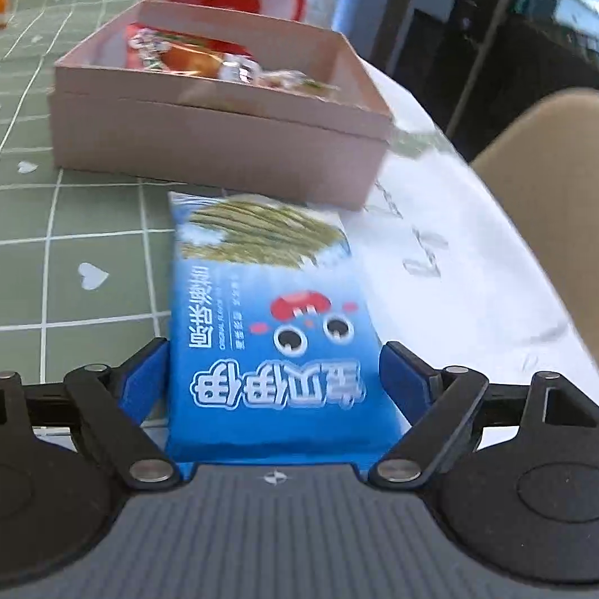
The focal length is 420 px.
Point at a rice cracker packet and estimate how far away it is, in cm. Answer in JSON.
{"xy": [274, 344], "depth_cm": 13.5}
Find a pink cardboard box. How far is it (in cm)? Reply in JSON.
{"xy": [237, 136], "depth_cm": 22.5}
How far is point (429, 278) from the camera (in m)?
0.229
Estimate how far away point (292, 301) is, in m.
0.150
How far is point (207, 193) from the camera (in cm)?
23.8
